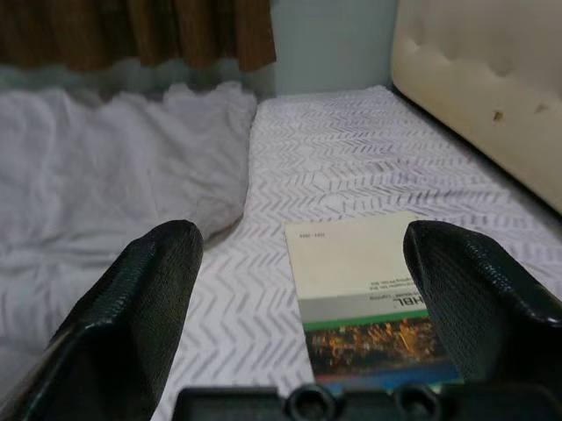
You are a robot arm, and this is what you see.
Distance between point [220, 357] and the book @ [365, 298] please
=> 174 mm.
